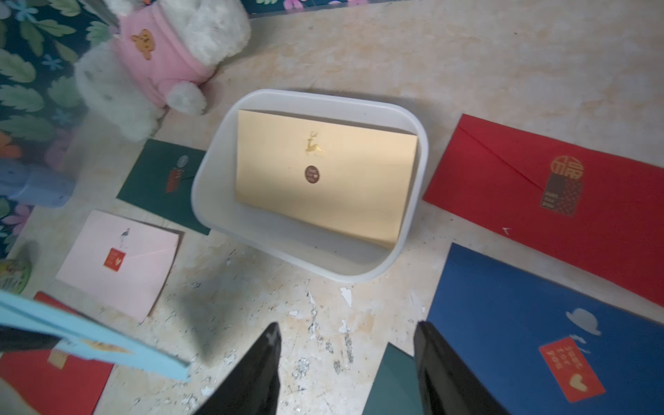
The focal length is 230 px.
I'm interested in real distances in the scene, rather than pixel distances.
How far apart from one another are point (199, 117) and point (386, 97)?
0.324 m

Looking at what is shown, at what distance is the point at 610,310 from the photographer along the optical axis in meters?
0.191

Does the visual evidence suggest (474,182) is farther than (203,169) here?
No

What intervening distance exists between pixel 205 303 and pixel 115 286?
0.169 meters

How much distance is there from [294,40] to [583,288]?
0.485 metres

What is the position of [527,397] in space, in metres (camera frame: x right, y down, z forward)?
(0.152, 0.148, 0.189)

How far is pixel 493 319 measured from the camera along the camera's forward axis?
210 mm

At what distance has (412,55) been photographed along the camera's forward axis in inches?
12.80

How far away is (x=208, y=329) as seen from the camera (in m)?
0.282

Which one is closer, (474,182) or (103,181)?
(474,182)

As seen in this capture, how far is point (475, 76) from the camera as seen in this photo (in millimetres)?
289

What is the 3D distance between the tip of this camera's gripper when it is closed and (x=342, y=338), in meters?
0.165

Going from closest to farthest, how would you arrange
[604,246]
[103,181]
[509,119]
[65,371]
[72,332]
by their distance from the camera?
1. [72,332]
2. [604,246]
3. [509,119]
4. [65,371]
5. [103,181]

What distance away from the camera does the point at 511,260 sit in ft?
0.723

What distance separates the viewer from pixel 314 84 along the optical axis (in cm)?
35.7

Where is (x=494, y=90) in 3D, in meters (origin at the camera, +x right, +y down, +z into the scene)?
(0.182, -0.124, 0.277)

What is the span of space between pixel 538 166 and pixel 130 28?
0.579m

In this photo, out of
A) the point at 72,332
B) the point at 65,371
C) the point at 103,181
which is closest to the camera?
the point at 72,332

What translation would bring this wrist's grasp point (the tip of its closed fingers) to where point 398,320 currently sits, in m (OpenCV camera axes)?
(0.057, 0.058, 0.136)

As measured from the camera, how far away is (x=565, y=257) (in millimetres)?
210

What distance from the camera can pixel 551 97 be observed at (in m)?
0.257

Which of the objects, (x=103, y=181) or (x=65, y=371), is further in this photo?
(x=103, y=181)

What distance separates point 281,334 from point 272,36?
45.5cm

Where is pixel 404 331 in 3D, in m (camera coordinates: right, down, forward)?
(0.062, 0.117, 0.226)

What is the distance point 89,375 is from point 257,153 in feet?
1.164

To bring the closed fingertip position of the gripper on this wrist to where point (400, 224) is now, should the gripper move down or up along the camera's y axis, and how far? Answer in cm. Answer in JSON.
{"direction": "up", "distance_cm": 2.9}

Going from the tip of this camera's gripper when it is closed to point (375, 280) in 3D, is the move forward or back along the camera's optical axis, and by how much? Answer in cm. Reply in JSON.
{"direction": "forward", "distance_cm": 15.3}
